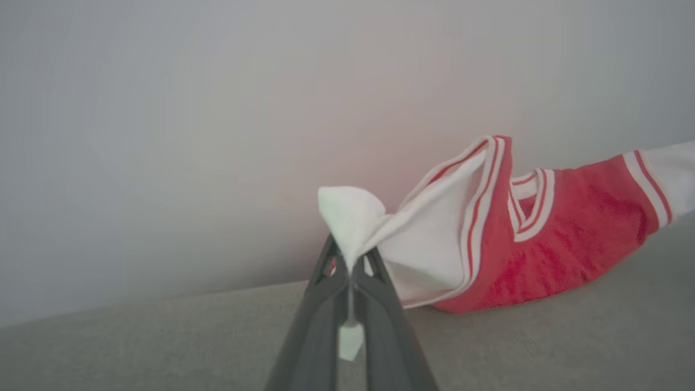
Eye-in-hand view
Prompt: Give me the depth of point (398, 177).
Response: Estimated at 32.1 centimetres.

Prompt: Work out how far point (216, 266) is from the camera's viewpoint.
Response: 34.5 centimetres or so.

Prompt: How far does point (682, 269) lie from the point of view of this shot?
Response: The camera is 27.2 centimetres from point (682, 269).

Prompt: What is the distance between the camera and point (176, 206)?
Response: It's roughly 28.0 centimetres from the lens.

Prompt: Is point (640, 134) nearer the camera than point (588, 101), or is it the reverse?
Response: The closer one is point (588, 101).

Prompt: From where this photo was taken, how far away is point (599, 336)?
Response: Close to 21.2 centimetres.

